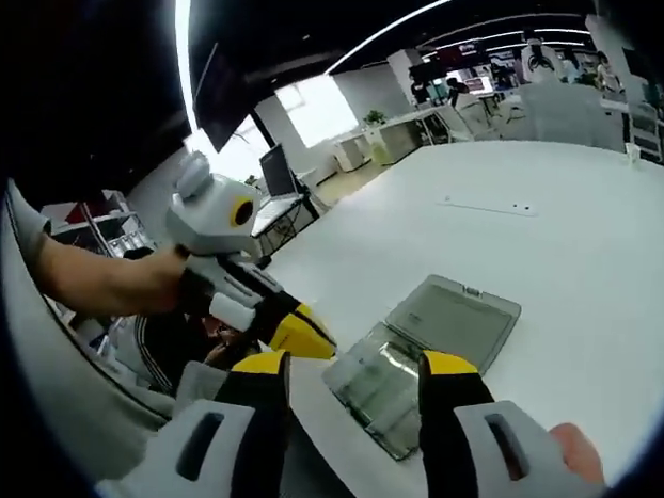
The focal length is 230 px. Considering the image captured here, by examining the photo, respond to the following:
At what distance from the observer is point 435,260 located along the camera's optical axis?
0.407m

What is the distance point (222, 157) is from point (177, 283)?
451.6cm

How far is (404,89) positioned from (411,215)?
20.793 feet

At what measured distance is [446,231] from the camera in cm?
45.5

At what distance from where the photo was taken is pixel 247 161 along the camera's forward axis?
3967 mm

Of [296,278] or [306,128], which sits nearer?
[296,278]

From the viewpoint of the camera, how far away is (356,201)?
0.896 metres

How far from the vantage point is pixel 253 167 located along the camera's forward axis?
13.258 ft

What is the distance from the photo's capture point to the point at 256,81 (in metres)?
3.336

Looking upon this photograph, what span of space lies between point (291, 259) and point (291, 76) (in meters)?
5.212

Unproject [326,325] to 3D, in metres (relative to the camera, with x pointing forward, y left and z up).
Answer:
(0.414, 0.012, -0.147)

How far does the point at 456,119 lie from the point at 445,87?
2.067 metres

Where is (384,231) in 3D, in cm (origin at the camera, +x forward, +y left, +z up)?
(58.5, -14.0, 4.6)

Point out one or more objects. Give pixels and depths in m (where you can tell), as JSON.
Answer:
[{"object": "thin strip", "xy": [484, 207], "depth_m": 0.450}, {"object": "table", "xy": [585, 239]}]

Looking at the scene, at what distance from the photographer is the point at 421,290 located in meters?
0.333

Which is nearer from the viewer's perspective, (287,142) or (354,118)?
(287,142)

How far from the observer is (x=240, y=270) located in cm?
19.1

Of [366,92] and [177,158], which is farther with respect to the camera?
[366,92]
